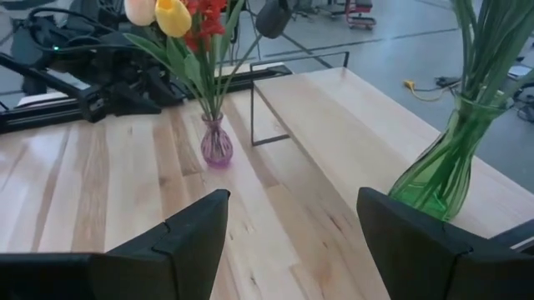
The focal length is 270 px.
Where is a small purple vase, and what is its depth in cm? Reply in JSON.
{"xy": [215, 145], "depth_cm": 49.8}
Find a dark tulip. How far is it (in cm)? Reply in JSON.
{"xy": [273, 17], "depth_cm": 30.3}
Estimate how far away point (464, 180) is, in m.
0.232
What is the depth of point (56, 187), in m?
0.485
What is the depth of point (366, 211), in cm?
9.9
